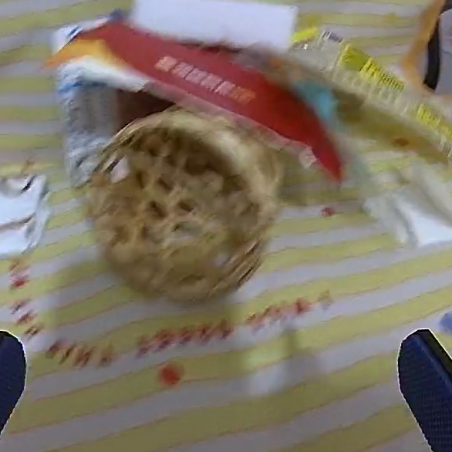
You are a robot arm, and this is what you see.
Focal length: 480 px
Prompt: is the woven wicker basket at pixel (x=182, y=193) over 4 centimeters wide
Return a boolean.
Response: true

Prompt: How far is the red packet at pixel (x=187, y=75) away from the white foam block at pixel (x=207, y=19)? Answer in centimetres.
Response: Approximately 7.0 centimeters.

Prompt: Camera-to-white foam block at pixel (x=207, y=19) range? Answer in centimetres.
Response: About 28.0 centimeters from the camera.

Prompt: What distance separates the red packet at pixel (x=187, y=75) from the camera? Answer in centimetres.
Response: It's roughly 23.2 centimeters from the lens.

